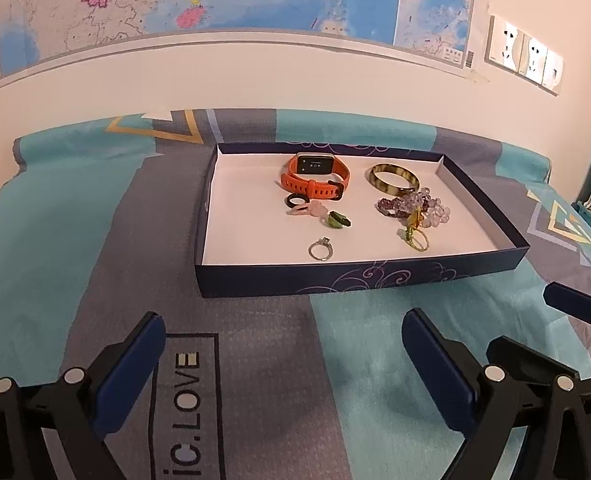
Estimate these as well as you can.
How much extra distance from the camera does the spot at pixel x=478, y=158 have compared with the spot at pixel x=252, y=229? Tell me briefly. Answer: Estimated 7.9in.
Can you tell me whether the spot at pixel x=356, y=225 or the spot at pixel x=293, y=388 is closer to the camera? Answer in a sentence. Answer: I'd say the spot at pixel x=293, y=388.
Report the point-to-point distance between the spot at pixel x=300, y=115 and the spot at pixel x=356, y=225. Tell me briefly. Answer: ~7.7in
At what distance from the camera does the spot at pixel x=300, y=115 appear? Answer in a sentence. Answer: I'd say 14.7in.
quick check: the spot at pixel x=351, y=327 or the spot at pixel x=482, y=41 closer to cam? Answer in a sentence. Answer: The spot at pixel x=351, y=327 is in front.
